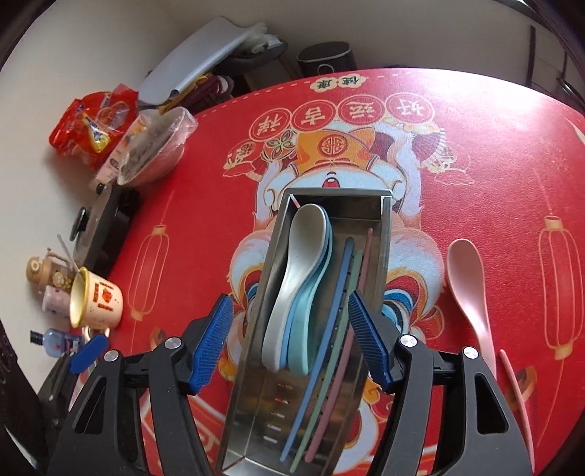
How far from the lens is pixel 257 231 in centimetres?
24.9

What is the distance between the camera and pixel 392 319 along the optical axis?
0.541 feet

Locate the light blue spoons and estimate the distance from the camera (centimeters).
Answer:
[299, 329], 17.0 centimeters

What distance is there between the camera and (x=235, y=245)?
10.00 inches

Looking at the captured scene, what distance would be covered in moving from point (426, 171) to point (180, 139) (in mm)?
380

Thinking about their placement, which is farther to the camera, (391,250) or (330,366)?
(391,250)

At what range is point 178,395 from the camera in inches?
2.02

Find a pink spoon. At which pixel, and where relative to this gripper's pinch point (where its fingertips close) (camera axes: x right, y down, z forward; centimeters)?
[470, 286], offset (14.7, -0.2, 0.8)

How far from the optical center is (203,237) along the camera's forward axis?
0.916 ft

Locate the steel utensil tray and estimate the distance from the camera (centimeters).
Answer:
(386, 234), 15.4 centimeters

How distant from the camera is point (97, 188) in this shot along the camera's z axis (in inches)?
15.02

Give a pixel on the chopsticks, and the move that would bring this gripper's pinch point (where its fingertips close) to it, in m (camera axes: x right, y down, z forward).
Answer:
[329, 330], offset (0.033, 0.036, 0.047)

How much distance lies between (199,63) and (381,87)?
24.87 inches

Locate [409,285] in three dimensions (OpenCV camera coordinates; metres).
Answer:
(0.102, 0.036, 0.170)

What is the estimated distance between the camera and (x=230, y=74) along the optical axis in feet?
2.17

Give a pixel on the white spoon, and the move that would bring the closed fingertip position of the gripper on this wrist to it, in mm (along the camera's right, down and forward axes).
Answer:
(304, 264), offset (12, -19, 57)

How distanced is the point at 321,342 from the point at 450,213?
17.0cm

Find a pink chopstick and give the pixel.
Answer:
[519,400]

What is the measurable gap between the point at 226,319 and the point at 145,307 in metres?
0.25

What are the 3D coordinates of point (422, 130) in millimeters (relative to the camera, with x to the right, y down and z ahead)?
(168, -141, 220)

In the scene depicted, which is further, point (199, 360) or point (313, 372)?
point (313, 372)

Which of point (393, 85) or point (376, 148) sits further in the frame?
point (393, 85)

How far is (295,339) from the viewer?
16.9 centimetres
